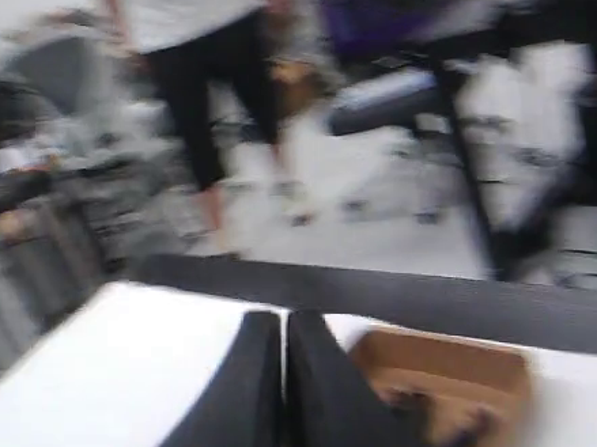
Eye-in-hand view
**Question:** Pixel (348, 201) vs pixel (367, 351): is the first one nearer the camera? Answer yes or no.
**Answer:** No

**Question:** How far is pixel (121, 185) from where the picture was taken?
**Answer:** 3.46 meters

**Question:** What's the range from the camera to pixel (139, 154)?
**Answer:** 2.61 meters

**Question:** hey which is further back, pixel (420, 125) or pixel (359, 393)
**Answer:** Pixel (420, 125)

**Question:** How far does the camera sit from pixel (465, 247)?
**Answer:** 1.95 meters

